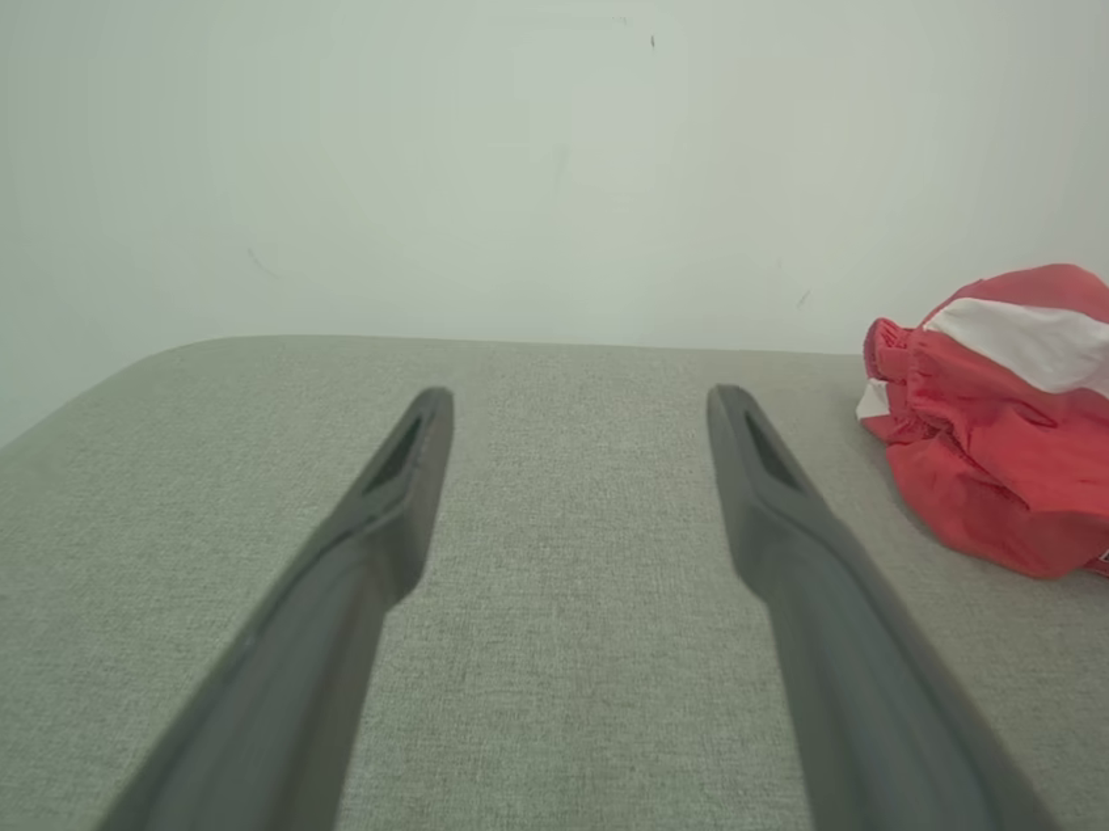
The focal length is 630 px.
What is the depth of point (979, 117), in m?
0.607
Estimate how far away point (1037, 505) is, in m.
0.260
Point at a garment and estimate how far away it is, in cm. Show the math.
Pixel: (1058, 427)
Edge pixels: (991, 276), (1108, 577)
Size in the image = √((1108 − 991)² + (577 − 276)²) = 323 px
Actual size ≈ 15.0 cm
Distance = focal length × actual size ÷ size in the image = 630 × 15.0 ÷ 323 = 29.3 cm
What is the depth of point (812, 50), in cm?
58.5
